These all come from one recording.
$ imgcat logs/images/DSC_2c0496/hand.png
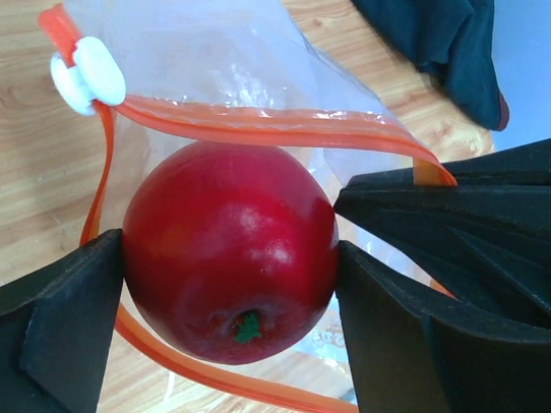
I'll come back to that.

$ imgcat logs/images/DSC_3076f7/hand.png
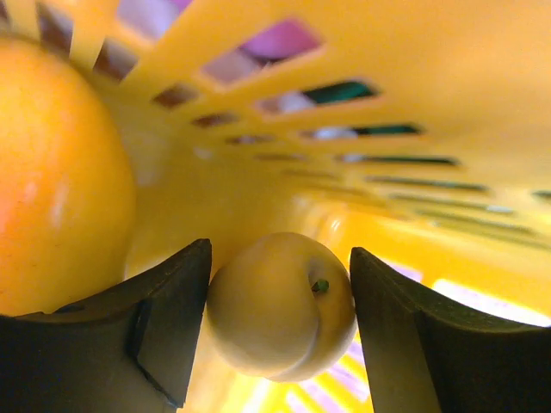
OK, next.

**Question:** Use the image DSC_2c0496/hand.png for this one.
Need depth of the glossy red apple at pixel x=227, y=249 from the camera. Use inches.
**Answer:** Somewhere near 4.3 in.

